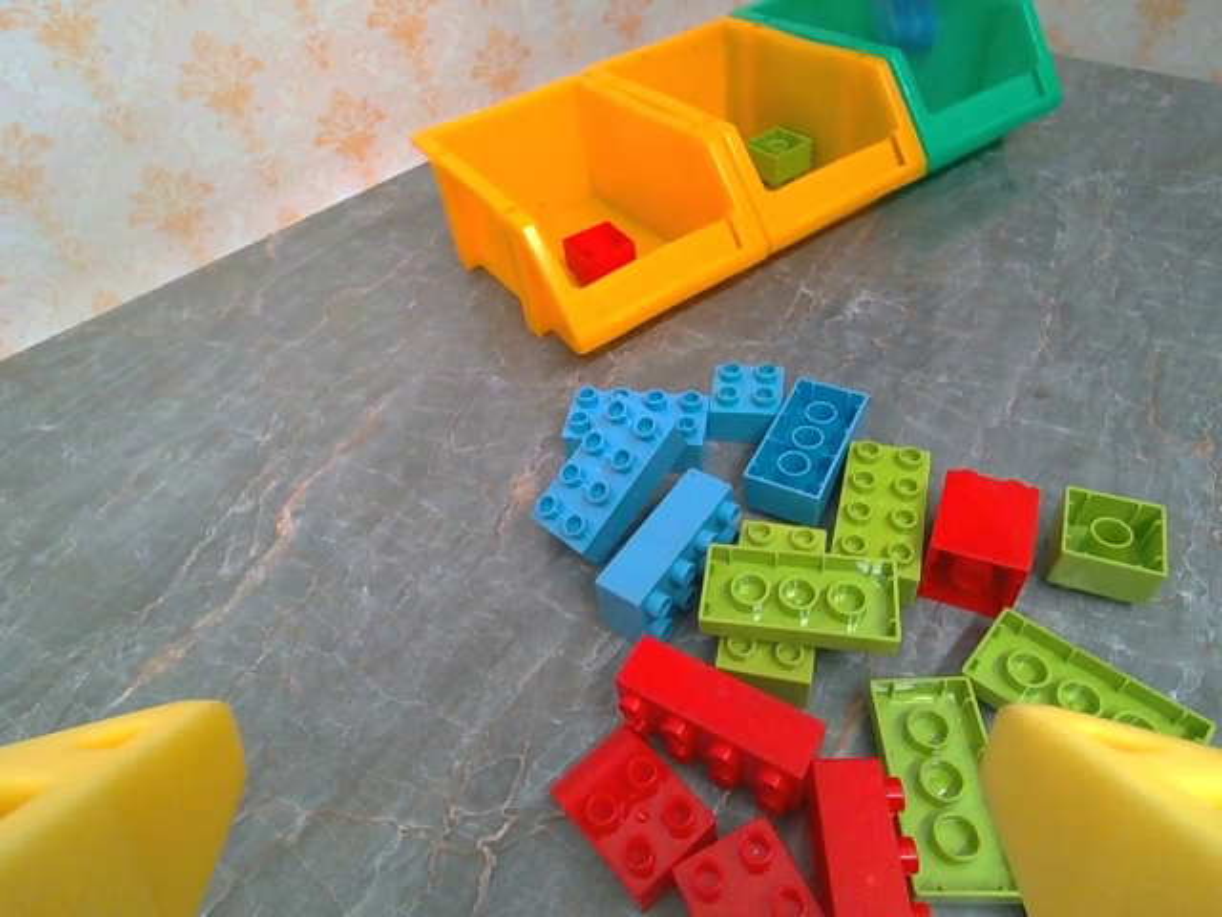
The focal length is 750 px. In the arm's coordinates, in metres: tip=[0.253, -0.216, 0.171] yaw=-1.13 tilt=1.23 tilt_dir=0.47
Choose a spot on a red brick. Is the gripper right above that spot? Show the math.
Red brick: at (596, 251)
Going straight down, the gripper lands: below the picture
Gap right in the picture ≈ -0.022 m
Gap up in the picture ≈ 0.341 m
Picture right, in the arm's axes = (cos(yaw), sin(yaw)) = (cos(-1.13), sin(-1.13)) = (0.427, -0.904)
Picture up, in the arm's axes = (-sin(yaw), cos(yaw)) = (0.904, 0.427)
Move = gap right · picture right + gap up · picture up = -0.022 · (0.427, -0.904) + 0.341 · (0.904, 0.427) = (0.299, 0.165) m
New position = tip + move = (0.253, -0.216) + (0.299, 0.165) = (0.552, -0.051) m
Distance to move = √(0.299² + 0.165²) = 0.342 m
Lined up (within 0.02 m)? 0.342 ≥ 0.02, so no
